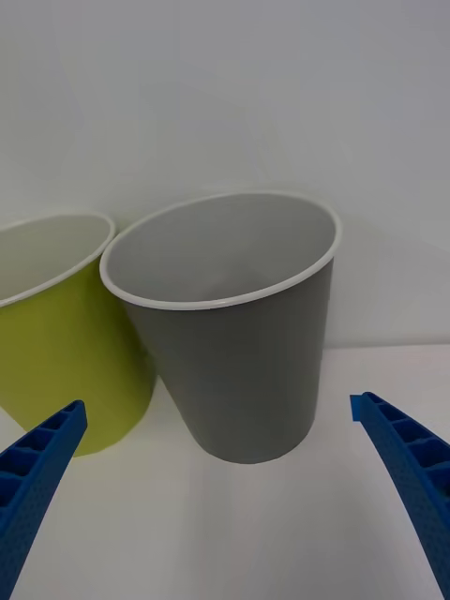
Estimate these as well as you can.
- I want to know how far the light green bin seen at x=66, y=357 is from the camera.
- Approx. 34.0 cm
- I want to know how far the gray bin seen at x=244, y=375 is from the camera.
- Approx. 29.7 cm
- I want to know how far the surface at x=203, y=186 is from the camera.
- Approx. 39.7 cm
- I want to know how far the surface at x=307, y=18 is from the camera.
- Approx. 30.0 cm
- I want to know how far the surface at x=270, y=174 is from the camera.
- Approx. 38.3 cm
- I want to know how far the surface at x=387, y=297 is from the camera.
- Approx. 46.4 cm
